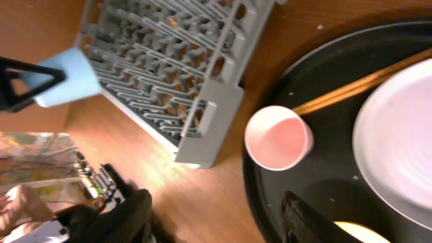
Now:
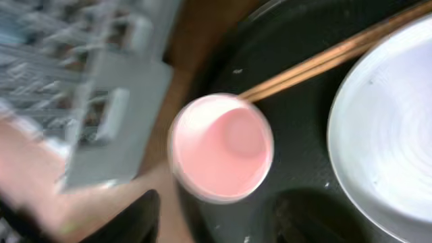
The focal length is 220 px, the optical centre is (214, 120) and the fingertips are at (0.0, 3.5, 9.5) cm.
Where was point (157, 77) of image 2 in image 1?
[234, 96]
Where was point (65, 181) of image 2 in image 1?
[177, 156]
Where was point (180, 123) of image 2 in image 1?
[252, 123]
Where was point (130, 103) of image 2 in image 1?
[217, 112]
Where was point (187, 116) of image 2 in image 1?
[257, 118]
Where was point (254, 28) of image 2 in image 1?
[305, 64]
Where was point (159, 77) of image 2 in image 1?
[235, 96]
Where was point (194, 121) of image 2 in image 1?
[261, 122]
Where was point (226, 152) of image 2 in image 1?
[280, 147]
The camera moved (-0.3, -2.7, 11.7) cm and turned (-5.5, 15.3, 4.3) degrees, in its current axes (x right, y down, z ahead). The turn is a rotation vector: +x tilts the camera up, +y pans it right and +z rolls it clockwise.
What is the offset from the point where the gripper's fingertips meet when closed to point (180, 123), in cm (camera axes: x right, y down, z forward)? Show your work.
In image 1: (252, 123)
Lens distortion: small
Corrected for the turn = (252, 123) rotated by (5.5, -15.3, -4.3) degrees = (192, 101)
Disparity in y = 101 - 123 = -22 px
Pixels from centre = 101 - 120 = -19 px
Depth = (focal length × move down - pixels from centre × move ahead) / disparity = (220 × (-2.7) - (-19) × 11.7) / (-22) = (-594 - (-222.3)) / (-22) = -371.7 / (-22) = 16.9 cm
Right of the camera = (x - centre x) × depth / focal length = (180 - 214) × 16.9 / 220 = -2.6 cm
Down from the camera = (y - centre y) × depth / focal length = (123 - 120) × 16.9 / 220 = 0.2 cm
From the fingertips = (right, down, depth) - fingertips = (-2.6, 0.2, 16.9) - (0.0, 3.5, 9.5) = (-2.6, -3.3, 7.4) cm
Would closing now pinch that exact spot? no
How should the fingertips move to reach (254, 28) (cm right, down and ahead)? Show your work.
In image 1: (305, 64)
Lens distortion: small
Corrected for the turn = (305, 64) rotated by (5.5, -15.3, -4.3) degrees = (238, 41)
Disparity in x = 238 - 254 = -16 px
Pixels from centre = 238 - 214 = 24 px
Depth = (focal length × move right - pixels from centre × move ahead) / disparity = (220 × (-0.3) - 24 × 11.7) / (-16) = (-66 - 280.8) / (-16) = -346.8 / (-16) = 21.7 cm
Right of the camera = (x - centre x) × depth / focal length = (254 - 214) × 21.7 / 220 = 3.9 cm
Down from the camera = (y - centre y) × depth / focal length = (28 - 120) × 21.7 / 220 = -9.1 cm
From the fingertips = (right, down, depth) - fingertips = (3.9, -9.1, 21.7) - (0.0, 3.5, 9.5) = (3.9, -12.6, 12.2) cm
Would closing now pinch that exact spot? no
